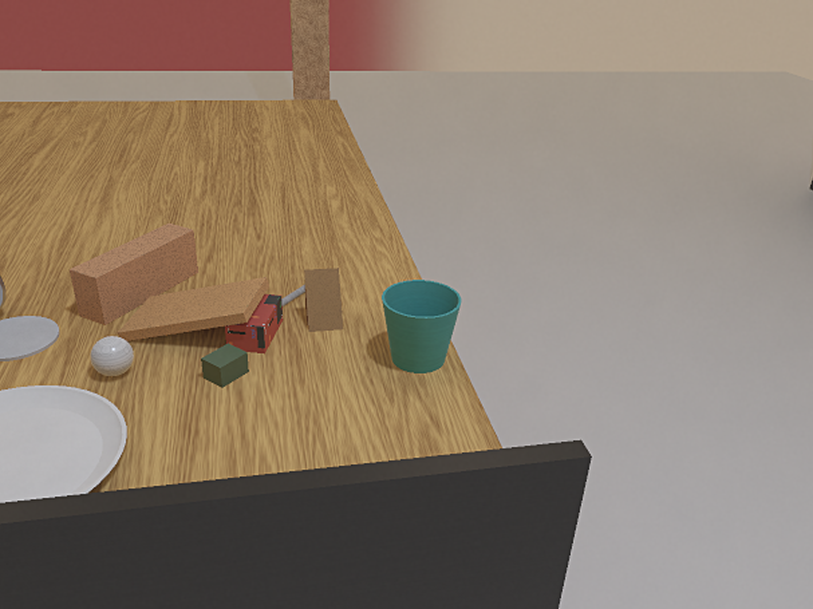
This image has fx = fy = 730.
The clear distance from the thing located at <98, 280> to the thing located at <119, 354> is 3.5 inches.
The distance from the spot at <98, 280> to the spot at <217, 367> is 8.3 inches.
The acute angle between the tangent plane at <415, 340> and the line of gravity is 10 deg.
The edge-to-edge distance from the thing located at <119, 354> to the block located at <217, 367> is 3.0 inches.
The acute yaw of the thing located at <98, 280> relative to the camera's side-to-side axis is 63 deg.
